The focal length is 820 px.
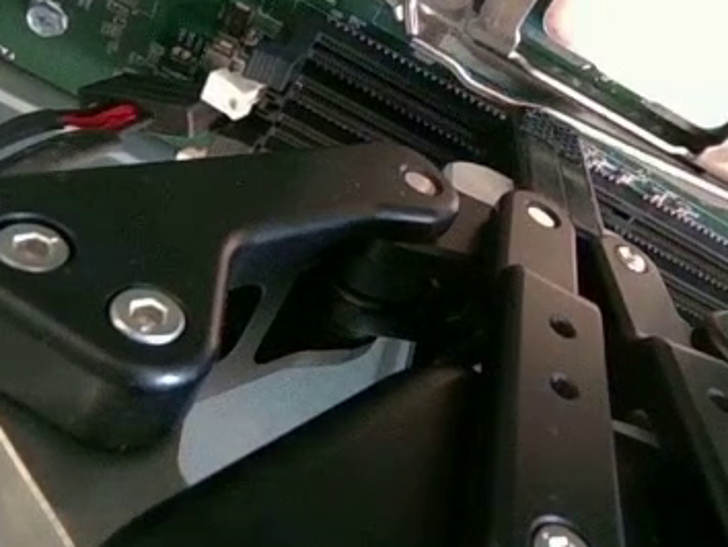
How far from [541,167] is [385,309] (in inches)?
1.62

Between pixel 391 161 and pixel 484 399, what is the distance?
0.044 meters

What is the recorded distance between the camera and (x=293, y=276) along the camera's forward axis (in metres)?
0.103

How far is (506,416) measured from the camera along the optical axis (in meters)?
0.076

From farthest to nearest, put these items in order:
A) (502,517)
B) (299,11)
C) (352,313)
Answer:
1. (299,11)
2. (352,313)
3. (502,517)

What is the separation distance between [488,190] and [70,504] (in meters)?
0.080

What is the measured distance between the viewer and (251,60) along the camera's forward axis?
0.134 m

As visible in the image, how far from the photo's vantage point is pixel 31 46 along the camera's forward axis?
17.1 centimetres

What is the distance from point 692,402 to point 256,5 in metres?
0.106

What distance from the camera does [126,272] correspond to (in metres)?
0.079

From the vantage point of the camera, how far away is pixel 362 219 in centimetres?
10.3

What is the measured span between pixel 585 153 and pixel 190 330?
0.102 meters

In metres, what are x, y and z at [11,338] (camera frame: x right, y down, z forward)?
(-0.029, 0.005, 0.072)

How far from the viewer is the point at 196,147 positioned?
161 mm

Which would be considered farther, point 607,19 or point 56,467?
point 607,19

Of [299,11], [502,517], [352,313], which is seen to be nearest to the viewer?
[502,517]

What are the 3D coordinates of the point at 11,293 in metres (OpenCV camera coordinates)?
(-0.029, 0.001, 0.072)

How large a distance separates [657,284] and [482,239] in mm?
29

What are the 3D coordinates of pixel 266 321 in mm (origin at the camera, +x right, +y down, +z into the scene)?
(-12, 6, 105)

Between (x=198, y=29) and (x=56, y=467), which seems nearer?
(x=56, y=467)

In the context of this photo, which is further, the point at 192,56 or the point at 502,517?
the point at 192,56

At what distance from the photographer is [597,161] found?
0.155 meters

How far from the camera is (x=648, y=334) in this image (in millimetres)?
105
